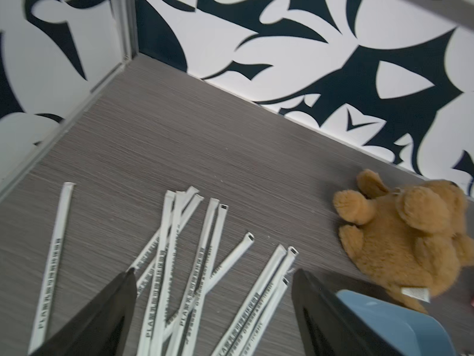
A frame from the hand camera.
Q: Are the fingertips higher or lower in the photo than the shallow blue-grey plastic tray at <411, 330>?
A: Higher.
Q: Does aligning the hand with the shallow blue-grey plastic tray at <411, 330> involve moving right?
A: Yep.
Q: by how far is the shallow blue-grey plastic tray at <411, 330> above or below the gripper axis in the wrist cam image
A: 24.9 cm down.
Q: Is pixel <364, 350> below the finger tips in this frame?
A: Yep.
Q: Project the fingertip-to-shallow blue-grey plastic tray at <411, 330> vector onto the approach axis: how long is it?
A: About 10.4 cm.
